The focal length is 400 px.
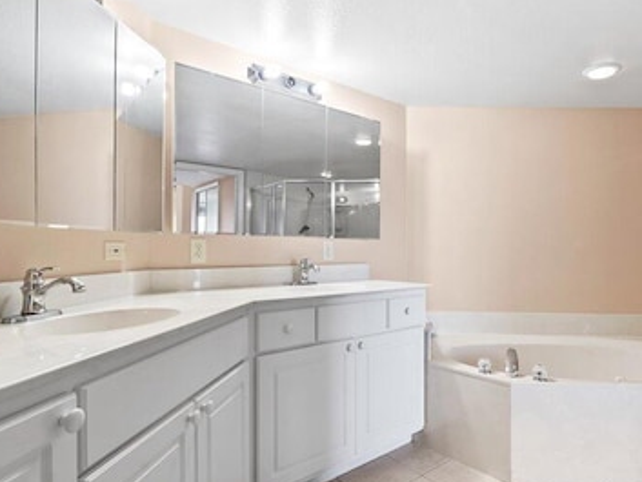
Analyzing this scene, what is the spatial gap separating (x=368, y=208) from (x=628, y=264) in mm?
1808

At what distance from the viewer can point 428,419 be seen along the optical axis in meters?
2.03

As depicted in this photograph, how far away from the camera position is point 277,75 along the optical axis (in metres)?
2.11

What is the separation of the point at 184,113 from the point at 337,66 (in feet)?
2.68

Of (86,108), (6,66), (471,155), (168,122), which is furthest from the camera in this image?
(471,155)

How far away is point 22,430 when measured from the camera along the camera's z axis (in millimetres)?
666

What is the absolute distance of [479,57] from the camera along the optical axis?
1.92 m

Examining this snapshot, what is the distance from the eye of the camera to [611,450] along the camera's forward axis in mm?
1563

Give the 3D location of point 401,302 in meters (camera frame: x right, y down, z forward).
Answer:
(0.41, 0.30, 1.86)

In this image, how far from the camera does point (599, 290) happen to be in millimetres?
2390

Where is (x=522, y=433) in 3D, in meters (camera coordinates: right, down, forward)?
(0.94, 0.89, 1.65)

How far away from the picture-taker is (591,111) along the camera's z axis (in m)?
2.43

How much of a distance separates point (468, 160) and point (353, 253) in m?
1.03

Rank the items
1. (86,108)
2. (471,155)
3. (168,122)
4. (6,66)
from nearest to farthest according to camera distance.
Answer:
(6,66), (86,108), (168,122), (471,155)

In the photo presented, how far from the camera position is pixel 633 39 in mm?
1634

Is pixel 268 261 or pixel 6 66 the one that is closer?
pixel 6 66

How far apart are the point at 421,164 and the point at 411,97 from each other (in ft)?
1.41

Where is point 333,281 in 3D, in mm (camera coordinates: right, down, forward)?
(109, 238, 2275)

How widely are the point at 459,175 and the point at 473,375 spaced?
53.0 inches

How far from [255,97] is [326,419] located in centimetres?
155

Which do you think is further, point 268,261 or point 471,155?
point 471,155

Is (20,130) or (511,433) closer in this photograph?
(20,130)

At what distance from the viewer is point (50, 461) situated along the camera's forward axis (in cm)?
71
